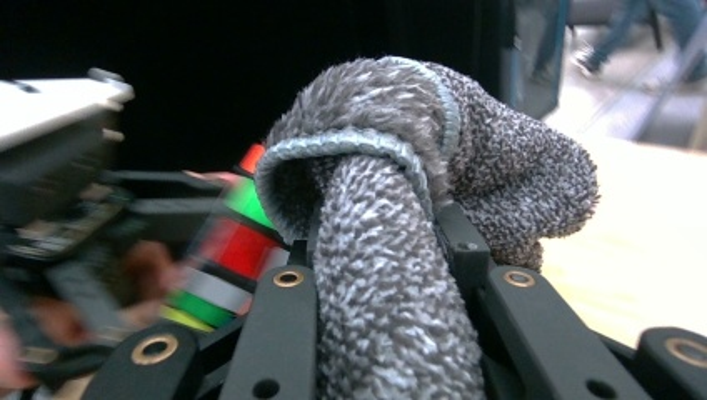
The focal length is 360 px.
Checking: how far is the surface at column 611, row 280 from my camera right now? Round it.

Roughly 0.28 m.

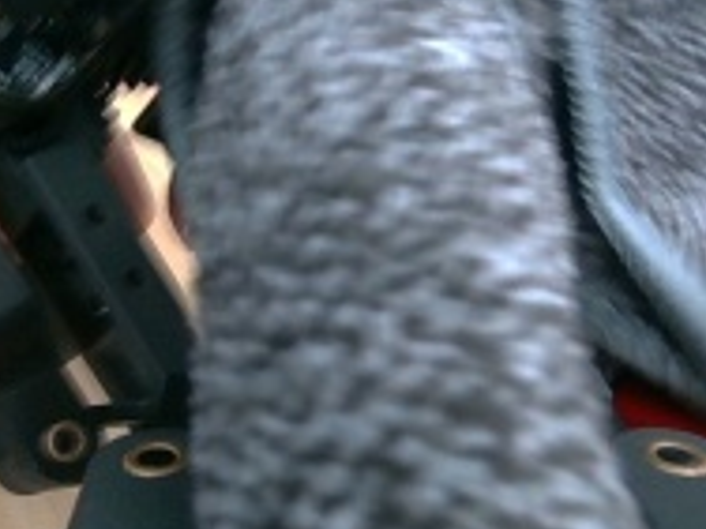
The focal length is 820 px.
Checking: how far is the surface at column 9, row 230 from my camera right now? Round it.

Roughly 0.11 m.

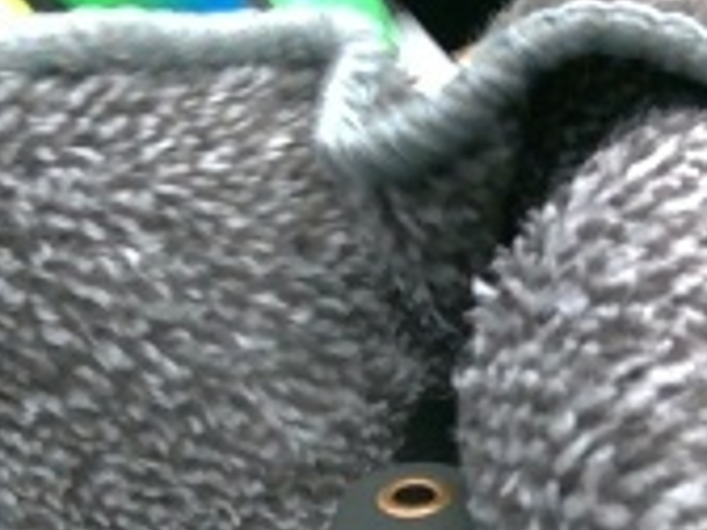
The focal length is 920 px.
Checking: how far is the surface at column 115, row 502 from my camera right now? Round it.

Roughly 0.11 m.

